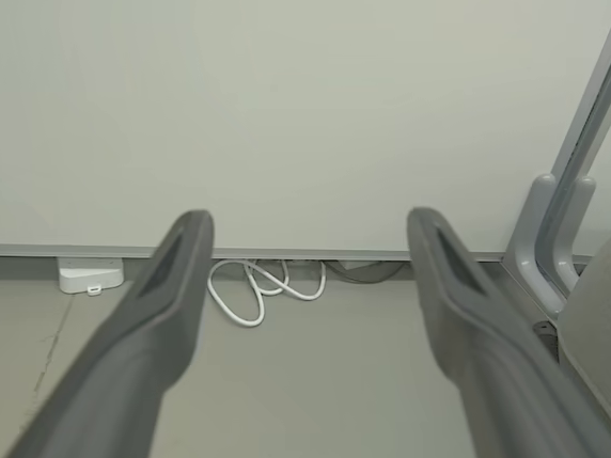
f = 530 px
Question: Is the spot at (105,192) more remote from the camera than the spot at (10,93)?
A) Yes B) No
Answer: A

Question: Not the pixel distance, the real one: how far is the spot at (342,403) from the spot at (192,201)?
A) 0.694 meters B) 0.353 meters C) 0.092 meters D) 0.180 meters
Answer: B

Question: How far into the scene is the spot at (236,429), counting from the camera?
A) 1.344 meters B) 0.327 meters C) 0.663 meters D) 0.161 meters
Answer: C

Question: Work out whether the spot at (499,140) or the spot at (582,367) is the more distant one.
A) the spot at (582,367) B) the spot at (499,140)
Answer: B

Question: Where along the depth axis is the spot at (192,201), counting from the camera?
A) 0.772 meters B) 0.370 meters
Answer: A

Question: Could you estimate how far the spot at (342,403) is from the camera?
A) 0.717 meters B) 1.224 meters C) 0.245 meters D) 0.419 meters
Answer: A

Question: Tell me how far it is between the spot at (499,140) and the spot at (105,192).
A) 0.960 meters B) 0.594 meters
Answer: B

